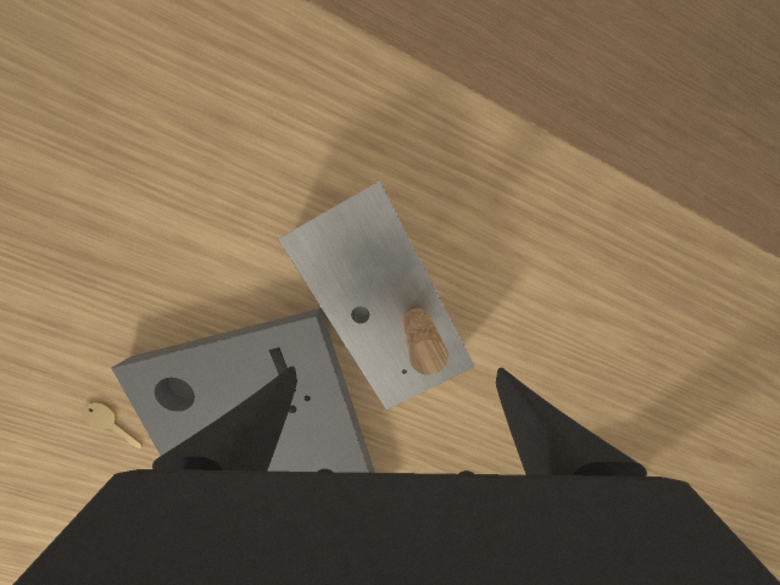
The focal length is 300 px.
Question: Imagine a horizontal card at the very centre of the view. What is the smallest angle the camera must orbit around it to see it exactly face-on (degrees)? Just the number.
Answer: 15

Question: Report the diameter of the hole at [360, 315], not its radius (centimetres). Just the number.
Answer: 1.4

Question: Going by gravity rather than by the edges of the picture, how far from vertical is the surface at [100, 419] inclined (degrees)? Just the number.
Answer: 90

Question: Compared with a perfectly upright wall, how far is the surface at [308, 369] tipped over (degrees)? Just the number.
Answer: 90

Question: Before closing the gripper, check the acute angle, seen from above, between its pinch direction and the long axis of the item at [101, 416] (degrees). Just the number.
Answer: 42

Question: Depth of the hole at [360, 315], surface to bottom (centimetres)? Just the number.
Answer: 1.4

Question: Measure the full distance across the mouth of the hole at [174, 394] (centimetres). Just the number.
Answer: 3.3

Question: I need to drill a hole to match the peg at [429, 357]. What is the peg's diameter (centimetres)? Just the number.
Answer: 2.2

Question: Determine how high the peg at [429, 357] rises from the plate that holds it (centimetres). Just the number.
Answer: 5.6

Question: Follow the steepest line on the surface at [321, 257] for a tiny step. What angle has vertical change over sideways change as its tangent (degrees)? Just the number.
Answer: 0

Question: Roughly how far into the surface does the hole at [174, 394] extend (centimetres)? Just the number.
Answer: 1.8

